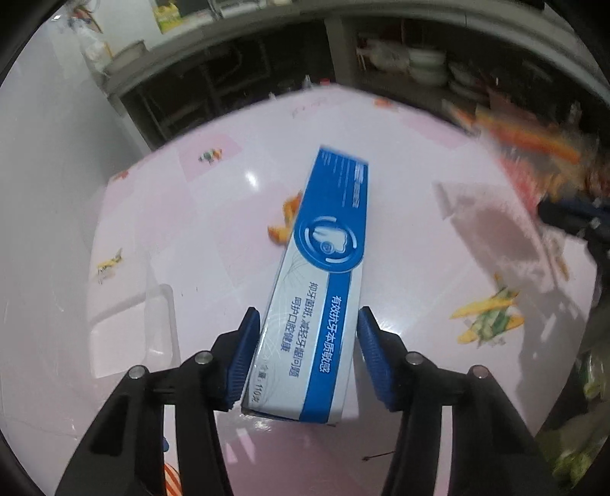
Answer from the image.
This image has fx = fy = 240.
Query: Locate the long blue-and-white cardboard toothpaste box and estimate the distance from the camera (meters).
Result: (324, 282), 0.124 meters
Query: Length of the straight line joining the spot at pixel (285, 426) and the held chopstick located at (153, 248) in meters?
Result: The camera can't see the held chopstick from here.
Query: Locate the pink balloon-print tabletop with one point.
Result: (412, 214)
